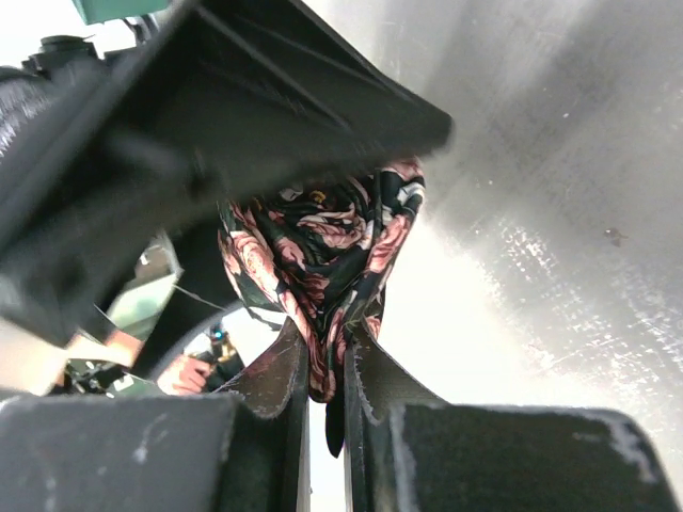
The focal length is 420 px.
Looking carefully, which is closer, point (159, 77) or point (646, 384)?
point (159, 77)

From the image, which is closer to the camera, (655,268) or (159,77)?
(159,77)

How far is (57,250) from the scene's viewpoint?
0.08 m

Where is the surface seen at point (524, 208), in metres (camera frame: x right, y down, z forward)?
(0.066, -0.018, 0.150)

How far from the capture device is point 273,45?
11.4 cm

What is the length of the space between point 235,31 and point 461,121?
0.297 ft

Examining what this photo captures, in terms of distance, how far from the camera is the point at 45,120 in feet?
0.26

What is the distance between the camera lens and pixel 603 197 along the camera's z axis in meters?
0.12

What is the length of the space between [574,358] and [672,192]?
7.3 centimetres

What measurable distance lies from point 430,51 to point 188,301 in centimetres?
14.3

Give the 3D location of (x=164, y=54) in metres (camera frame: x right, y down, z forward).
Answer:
(-0.040, -0.047, 0.094)

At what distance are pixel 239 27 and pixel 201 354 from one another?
102.2cm

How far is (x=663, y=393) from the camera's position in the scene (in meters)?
0.13

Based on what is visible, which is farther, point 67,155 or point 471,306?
point 471,306

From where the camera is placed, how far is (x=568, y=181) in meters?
0.13

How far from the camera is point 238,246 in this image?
122 mm

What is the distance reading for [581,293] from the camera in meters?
0.14

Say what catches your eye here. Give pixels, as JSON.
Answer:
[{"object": "dark floral tie", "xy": [321, 251]}]
